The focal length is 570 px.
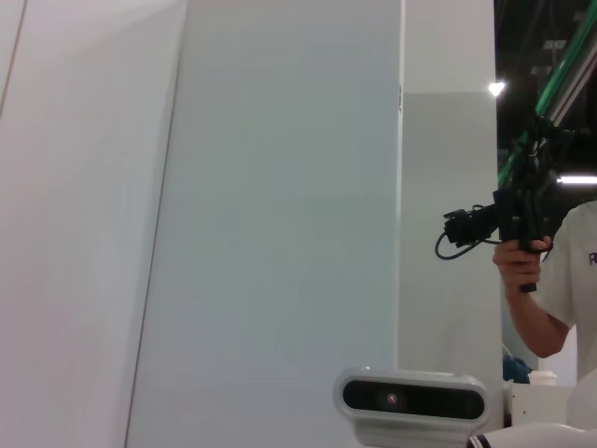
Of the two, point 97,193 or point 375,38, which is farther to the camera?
point 375,38

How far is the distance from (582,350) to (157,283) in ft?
2.565

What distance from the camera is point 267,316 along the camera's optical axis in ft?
2.829

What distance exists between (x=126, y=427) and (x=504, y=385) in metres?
1.226

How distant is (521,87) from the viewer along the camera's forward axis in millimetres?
5152

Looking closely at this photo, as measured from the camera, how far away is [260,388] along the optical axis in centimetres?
83.3

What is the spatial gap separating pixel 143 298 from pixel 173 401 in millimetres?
167

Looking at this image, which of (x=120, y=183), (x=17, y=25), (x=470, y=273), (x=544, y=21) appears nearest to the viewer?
(x=17, y=25)

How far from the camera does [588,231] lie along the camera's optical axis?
1112 mm

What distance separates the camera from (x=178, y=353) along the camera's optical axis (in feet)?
2.857

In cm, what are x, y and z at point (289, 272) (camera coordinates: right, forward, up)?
(-0.4, 87.7, -6.9)

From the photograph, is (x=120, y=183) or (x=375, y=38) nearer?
(x=120, y=183)

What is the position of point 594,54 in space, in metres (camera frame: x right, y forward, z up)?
(1.997, 3.788, 1.143)

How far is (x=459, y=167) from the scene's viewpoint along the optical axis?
1944 millimetres

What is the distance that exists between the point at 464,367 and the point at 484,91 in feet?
3.126

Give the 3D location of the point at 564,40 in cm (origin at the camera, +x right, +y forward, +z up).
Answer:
(211.5, 445.6, 145.1)

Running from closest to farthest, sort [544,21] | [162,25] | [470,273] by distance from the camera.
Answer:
[162,25] → [470,273] → [544,21]

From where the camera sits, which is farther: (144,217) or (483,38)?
(483,38)

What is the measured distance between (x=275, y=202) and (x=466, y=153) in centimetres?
123.0

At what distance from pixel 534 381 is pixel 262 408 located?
4.067 ft

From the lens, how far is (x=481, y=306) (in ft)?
5.901

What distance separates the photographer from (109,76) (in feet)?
2.595

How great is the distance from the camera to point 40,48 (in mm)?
636
